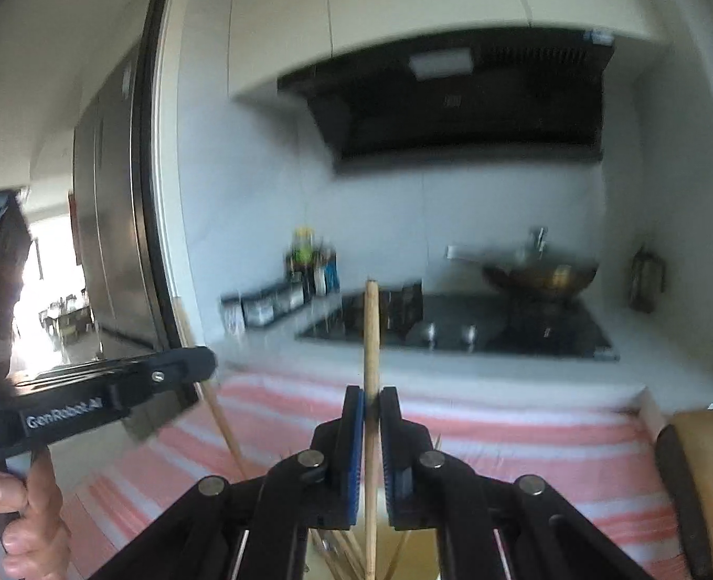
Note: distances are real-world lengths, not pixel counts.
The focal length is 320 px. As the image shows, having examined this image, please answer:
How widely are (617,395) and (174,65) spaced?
1.279m

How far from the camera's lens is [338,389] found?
1.988ft

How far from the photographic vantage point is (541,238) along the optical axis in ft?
2.263

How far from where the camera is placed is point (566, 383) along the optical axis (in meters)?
0.452

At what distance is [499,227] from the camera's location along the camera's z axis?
969 millimetres

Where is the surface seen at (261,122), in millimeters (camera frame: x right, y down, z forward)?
(-337, -592, 994)

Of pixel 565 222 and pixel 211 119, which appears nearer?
pixel 211 119

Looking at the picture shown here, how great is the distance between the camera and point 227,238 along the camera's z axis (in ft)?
2.974

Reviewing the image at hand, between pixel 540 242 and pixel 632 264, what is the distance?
0.450 meters

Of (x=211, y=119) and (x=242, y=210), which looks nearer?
(x=211, y=119)

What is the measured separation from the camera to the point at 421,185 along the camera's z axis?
41.25 inches

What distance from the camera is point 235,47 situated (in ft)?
2.582

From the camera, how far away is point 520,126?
0.744 meters

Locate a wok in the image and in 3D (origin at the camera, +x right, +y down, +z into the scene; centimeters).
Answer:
(540,272), at (38.6, -4.1, 60.0)

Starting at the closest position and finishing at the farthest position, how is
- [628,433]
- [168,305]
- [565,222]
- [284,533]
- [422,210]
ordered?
[284,533] → [628,433] → [168,305] → [565,222] → [422,210]

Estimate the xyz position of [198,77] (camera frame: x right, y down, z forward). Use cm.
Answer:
(-47.1, -63.4, 71.9)

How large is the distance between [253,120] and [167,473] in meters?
1.037

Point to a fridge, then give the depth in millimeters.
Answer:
(112, 220), 876 millimeters

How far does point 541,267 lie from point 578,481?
437 millimetres
